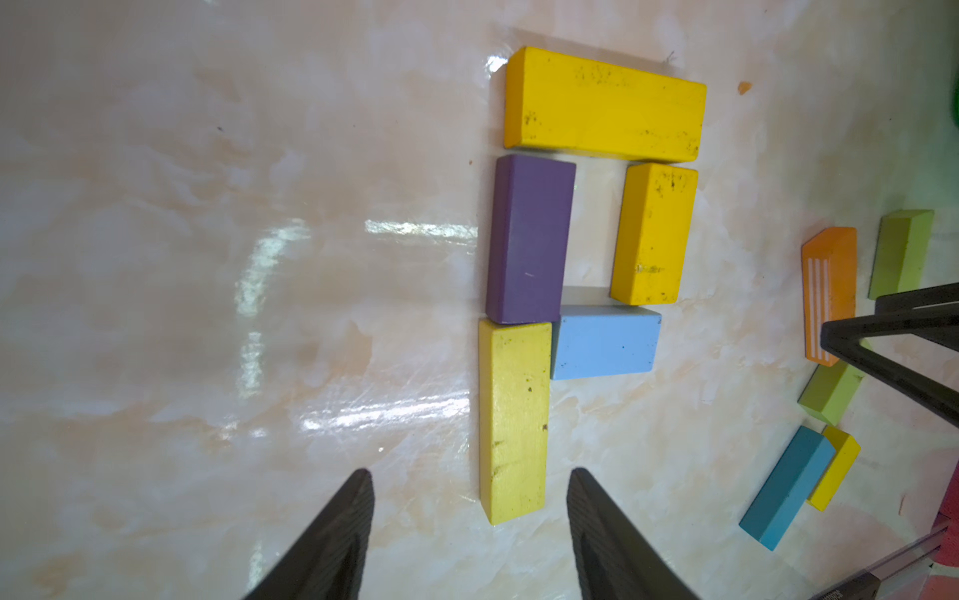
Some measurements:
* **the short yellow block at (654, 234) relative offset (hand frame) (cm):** right 8.1, up 4.2, forward 8.5
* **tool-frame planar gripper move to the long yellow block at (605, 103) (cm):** right 5.0, up 9.1
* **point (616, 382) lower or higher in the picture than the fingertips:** higher
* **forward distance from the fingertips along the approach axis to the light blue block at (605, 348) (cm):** 6.6
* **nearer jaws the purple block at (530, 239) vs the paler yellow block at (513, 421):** paler yellow block
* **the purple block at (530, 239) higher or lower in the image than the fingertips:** higher
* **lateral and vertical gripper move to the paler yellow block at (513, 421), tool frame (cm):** right 1.7, down 2.4
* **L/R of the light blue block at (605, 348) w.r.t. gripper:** right
